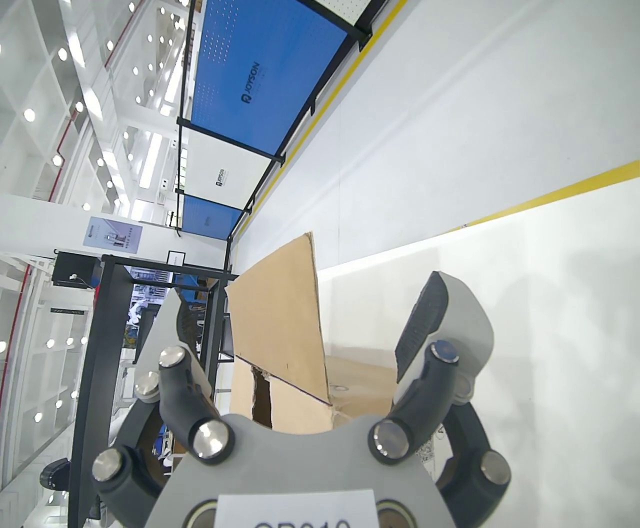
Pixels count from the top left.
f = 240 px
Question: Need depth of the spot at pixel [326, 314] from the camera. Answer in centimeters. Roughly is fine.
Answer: about 48 cm

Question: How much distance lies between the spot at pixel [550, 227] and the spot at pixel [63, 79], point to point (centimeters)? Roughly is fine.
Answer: about 535 cm

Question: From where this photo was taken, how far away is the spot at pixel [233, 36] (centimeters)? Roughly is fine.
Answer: about 169 cm

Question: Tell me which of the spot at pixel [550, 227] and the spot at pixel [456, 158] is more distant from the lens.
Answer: the spot at pixel [456, 158]

